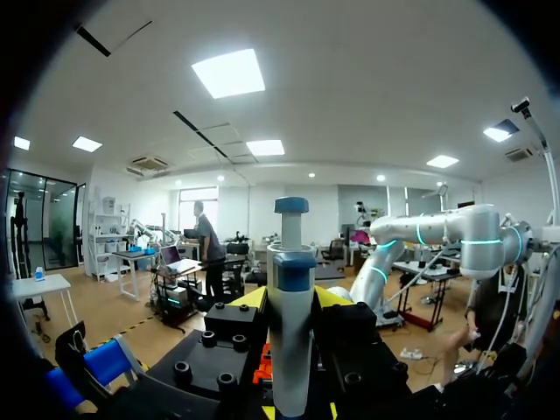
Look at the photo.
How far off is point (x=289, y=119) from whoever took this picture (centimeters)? 223.5 cm
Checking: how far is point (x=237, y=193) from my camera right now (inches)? 204.8 in
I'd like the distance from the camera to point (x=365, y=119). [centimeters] 210.4 cm
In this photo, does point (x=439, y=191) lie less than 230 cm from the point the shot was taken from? no
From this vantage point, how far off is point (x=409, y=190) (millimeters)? 5209 mm
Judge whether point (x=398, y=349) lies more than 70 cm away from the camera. yes
